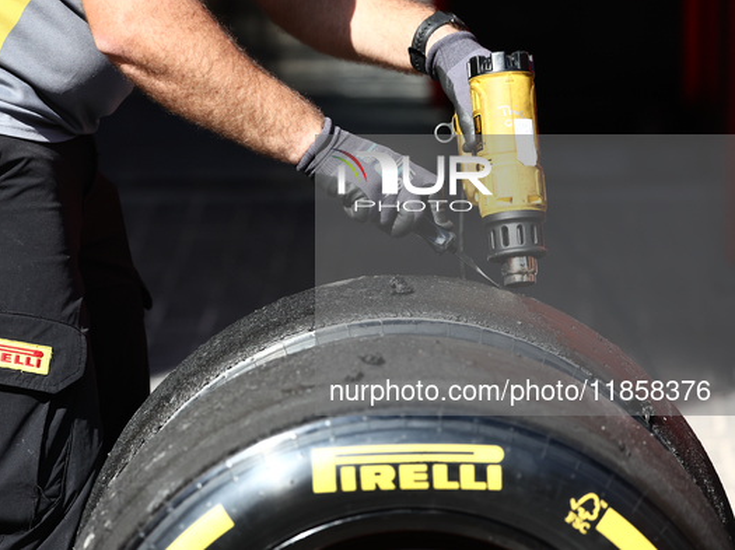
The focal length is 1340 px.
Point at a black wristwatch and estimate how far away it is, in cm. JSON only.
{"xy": [427, 32], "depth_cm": 157.8}
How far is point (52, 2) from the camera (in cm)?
139.2
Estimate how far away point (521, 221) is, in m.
1.399
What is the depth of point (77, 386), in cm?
143.6
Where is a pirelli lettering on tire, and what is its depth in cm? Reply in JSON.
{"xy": [408, 468], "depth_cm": 115.4}
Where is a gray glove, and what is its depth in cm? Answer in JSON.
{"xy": [368, 179], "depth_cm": 139.7}
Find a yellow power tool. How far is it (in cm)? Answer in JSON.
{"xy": [507, 163], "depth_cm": 139.8}
